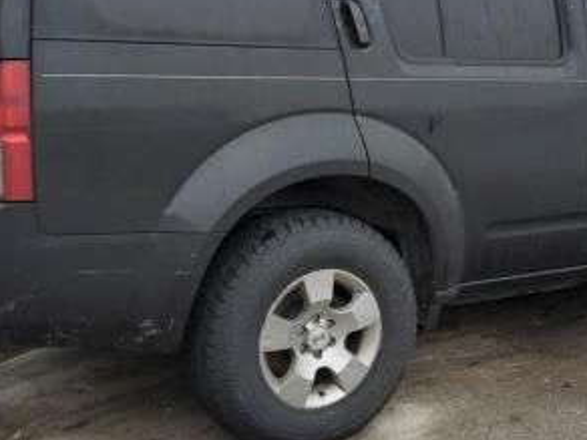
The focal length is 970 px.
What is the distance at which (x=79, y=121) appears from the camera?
2741 millimetres

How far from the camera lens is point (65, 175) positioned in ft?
9.03

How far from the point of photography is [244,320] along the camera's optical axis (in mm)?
3015

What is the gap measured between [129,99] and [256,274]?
0.66m

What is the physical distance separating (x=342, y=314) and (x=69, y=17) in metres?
1.28

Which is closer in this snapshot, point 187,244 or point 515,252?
point 187,244

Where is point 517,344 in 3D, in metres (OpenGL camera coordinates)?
(0.98, -0.55, -4.21)

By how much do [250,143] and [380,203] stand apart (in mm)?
634

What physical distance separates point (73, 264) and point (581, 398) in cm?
197

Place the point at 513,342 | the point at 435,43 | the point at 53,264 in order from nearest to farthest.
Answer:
the point at 53,264 → the point at 435,43 → the point at 513,342

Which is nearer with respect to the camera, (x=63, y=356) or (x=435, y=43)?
(x=435, y=43)

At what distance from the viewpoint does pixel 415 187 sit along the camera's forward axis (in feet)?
10.8

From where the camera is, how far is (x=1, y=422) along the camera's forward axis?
369 centimetres

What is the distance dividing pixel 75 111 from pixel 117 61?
192mm

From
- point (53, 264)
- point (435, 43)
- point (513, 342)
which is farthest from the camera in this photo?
point (513, 342)

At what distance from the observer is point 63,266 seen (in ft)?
9.20

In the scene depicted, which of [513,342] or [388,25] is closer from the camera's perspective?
[388,25]

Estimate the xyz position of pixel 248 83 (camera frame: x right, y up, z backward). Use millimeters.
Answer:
(-137, 420, -2981)

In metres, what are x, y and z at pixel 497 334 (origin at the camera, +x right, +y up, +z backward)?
(0.92, -0.52, -4.35)

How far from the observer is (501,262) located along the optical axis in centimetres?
365

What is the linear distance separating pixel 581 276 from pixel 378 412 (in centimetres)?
109

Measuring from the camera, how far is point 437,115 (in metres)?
3.33

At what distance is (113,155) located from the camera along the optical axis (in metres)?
2.80
